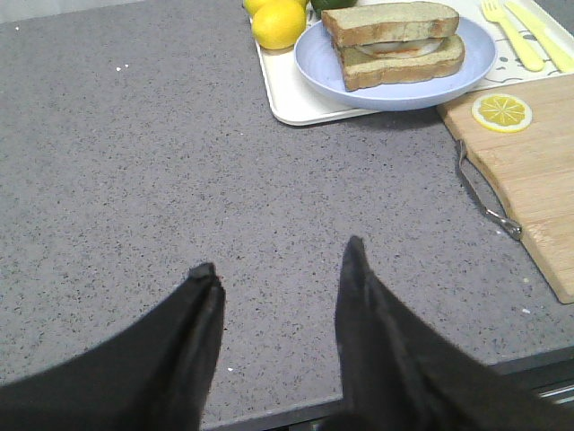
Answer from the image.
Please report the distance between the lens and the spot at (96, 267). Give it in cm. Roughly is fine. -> 39 cm
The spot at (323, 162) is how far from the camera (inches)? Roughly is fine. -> 18 in
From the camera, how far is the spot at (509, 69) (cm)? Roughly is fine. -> 52 cm
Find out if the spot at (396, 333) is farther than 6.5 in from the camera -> no
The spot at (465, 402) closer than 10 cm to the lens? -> yes
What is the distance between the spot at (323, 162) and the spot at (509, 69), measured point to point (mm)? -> 260 mm
